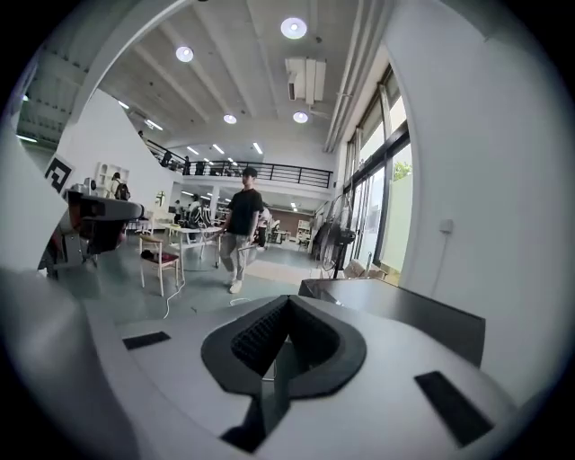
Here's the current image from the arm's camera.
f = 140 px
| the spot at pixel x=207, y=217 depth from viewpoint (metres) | 2.16 |
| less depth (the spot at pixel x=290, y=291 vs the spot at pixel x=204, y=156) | spot at pixel x=290, y=291 |
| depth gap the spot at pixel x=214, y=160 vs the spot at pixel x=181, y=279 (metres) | 4.25 |
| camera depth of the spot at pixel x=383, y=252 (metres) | 1.80 |
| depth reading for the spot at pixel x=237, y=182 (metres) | 5.63 |
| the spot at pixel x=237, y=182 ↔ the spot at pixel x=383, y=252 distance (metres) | 5.86 |
